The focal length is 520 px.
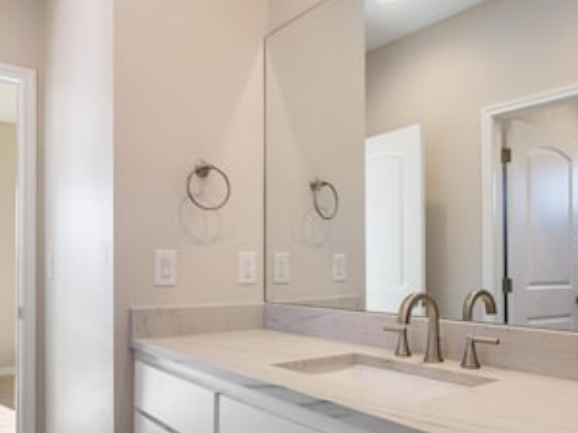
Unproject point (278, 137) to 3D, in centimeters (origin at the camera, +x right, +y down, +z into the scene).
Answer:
(-4, -30, 206)

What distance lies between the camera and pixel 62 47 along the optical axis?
2269 millimetres

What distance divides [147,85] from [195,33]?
0.30 metres

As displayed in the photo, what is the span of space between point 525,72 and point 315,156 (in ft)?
2.61

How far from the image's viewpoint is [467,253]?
57.3 inches

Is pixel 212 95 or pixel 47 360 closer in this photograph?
pixel 212 95

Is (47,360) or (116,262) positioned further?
(47,360)

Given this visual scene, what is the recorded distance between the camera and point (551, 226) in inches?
51.2

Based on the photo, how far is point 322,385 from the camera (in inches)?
40.7

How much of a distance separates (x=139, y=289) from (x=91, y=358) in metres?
0.36

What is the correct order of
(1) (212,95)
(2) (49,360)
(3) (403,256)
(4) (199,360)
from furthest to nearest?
(2) (49,360)
(1) (212,95)
(3) (403,256)
(4) (199,360)

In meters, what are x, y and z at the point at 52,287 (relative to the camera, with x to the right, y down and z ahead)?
(-1.07, 0.33, 2.35)

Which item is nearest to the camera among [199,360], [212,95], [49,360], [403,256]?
[199,360]

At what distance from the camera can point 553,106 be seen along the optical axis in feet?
4.29

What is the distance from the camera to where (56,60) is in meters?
2.34

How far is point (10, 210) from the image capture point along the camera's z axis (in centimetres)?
544

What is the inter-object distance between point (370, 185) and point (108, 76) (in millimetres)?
942

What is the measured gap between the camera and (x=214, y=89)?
1981mm

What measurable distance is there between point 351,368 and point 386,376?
0.12 metres

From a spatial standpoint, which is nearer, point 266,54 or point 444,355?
point 444,355

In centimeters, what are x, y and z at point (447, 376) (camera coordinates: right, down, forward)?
(39, 39, 123)

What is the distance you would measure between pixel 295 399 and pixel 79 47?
5.47 feet

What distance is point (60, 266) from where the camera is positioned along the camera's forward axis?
2238 millimetres
